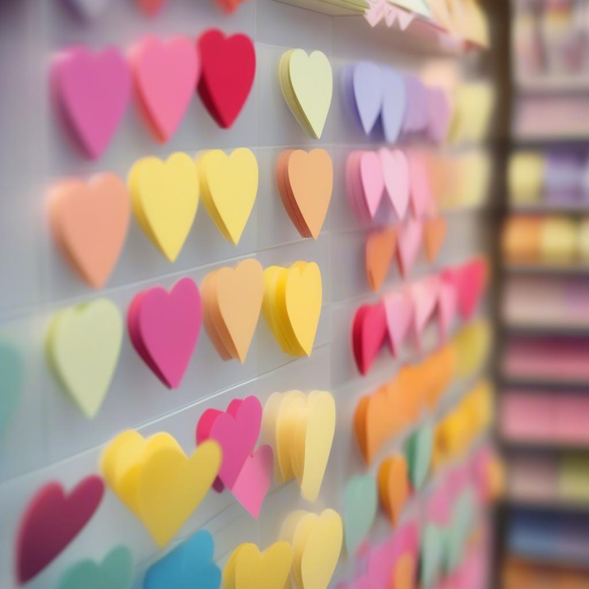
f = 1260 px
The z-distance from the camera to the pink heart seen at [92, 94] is 76.3 cm.
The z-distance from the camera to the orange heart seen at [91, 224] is 77.0 cm.
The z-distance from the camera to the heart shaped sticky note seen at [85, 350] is 77.3 cm.
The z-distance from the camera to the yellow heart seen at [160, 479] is 82.5 cm.
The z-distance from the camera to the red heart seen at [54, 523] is 76.0 cm.
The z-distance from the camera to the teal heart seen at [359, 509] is 115.9 cm.
